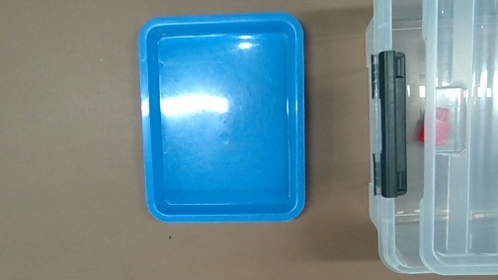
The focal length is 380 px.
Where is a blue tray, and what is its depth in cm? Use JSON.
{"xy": [223, 210], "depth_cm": 65.8}
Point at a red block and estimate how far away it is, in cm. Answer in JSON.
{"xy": [441, 125], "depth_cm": 46.4}
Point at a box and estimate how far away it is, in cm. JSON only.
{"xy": [399, 251], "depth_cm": 51.0}
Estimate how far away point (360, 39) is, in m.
0.626
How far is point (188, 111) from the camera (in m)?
0.650
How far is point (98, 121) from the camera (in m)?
0.660
